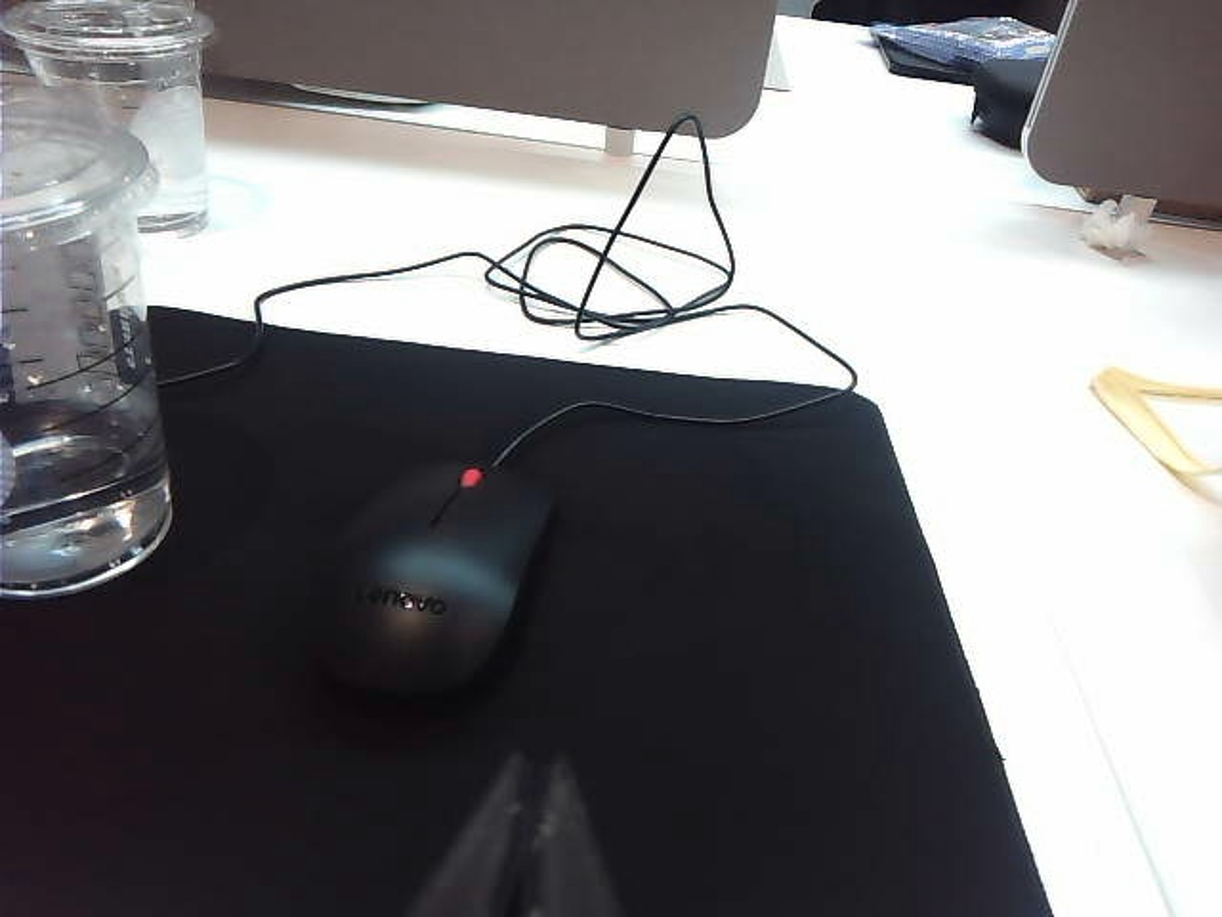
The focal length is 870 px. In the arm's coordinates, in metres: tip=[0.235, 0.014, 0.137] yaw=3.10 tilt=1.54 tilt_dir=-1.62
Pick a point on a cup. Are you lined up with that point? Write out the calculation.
Cup: at (125, 52)
Where the gripper would land if it went straight down: below the picture
Gap right in the picture ≈ -0.235 m
Gap up in the picture ≈ 0.384 m
Picture right, in the arm's axes = (cos(yaw), sin(yaw)) = (cos(3.10), sin(3.10)) = (-0.999, 0.042)
Picture up, in the arm's axes = (-sin(yaw), cos(yaw)) = (-0.042, -0.999)
Move = gap right × picture right + gap up × picture up = -0.235 × (-0.999, 0.042) + 0.384 × (-0.042, -0.999) = (0.219, -0.393) m
New position = tip + move = (0.235, 0.014) + (0.219, -0.393) = (0.454, -0.379) m
Length of the move = √(0.219² + (-0.393)²) = 0.450 m
Lined up (within 0.02 m)? 0.450 ≥ 0.02, so no
